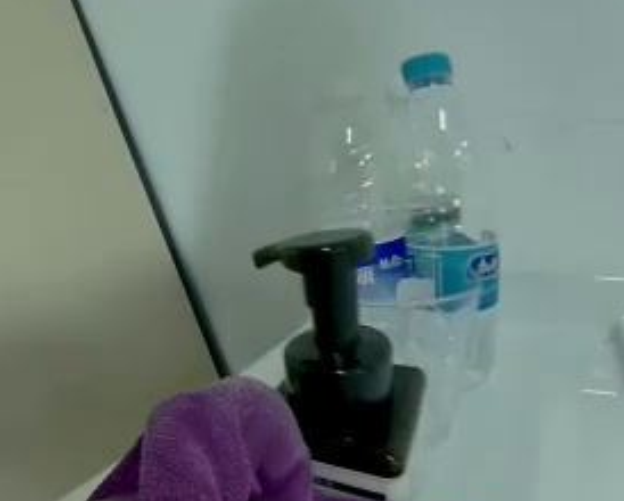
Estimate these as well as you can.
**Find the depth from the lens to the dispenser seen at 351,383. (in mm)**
129mm

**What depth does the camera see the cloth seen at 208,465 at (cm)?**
7.2cm

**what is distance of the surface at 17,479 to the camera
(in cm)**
30.1cm

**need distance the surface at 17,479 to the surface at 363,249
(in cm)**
56.8cm

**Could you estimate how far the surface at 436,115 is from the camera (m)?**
0.226m

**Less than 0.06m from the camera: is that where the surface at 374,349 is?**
No

